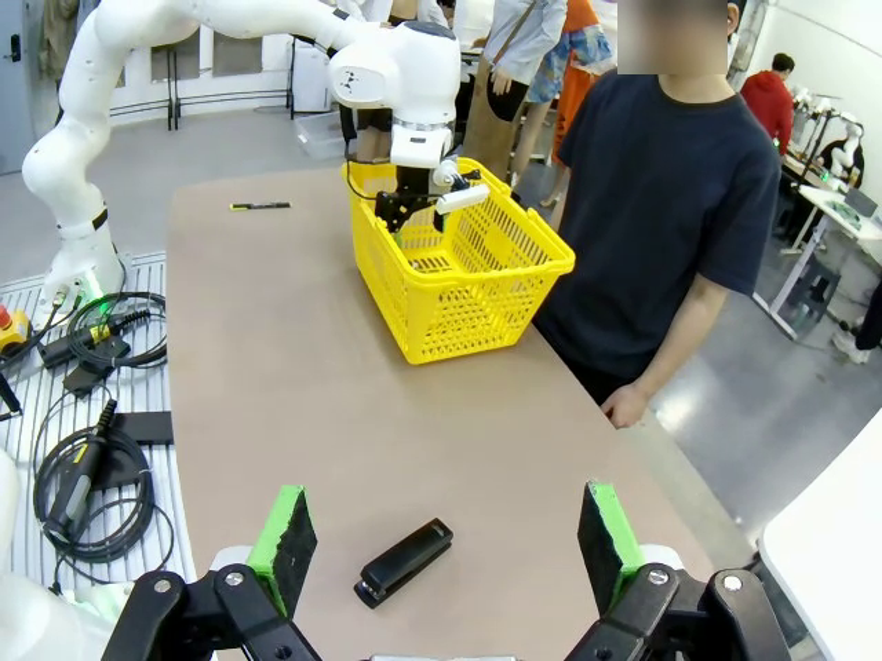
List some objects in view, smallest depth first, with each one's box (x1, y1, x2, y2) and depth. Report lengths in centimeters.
- yellow plastic basket: [350, 158, 575, 364], 62.7 cm
- white table: [167, 168, 714, 661], 69.8 cm
- white table: [754, 186, 882, 339], 230.6 cm
- clear plastic bin: [295, 112, 345, 160], 336.7 cm

